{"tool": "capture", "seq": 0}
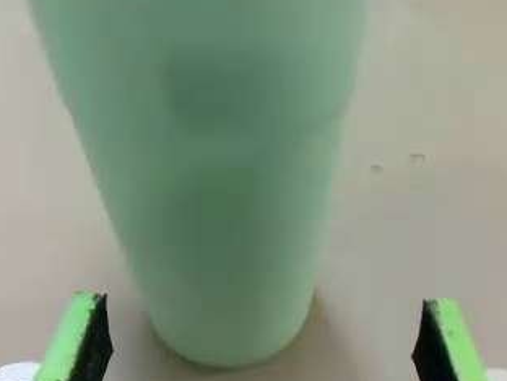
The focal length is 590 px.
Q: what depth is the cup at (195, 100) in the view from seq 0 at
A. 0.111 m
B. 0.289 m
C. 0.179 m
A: A
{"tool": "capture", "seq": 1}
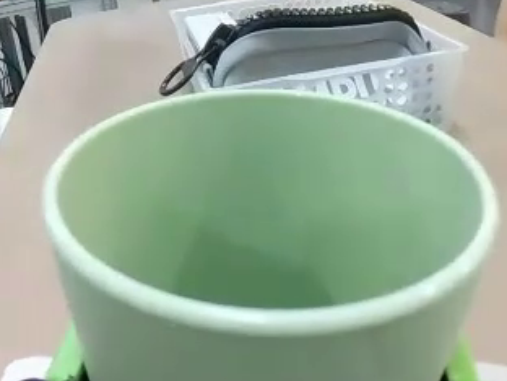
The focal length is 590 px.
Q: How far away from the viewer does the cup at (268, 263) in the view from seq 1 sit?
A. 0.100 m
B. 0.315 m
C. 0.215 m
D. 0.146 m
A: D
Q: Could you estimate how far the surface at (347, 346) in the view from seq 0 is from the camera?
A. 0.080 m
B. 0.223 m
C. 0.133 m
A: B
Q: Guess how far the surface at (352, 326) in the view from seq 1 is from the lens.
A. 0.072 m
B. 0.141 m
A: A
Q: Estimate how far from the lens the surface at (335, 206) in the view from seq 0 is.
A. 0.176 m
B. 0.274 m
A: B
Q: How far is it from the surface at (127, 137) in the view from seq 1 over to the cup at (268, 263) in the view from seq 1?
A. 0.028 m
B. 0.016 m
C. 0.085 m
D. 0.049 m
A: D
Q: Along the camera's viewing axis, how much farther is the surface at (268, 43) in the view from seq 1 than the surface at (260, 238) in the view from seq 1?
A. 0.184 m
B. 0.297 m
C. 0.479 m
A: B
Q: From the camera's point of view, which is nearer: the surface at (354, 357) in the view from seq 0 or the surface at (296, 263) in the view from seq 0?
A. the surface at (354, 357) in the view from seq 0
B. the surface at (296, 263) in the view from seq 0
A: B
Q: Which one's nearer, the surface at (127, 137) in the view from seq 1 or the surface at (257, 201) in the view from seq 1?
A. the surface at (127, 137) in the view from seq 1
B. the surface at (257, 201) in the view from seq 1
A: A
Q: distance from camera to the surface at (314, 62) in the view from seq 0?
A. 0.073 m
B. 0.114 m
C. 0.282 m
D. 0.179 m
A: B
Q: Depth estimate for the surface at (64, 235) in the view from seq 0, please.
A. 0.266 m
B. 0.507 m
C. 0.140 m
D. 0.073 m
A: A
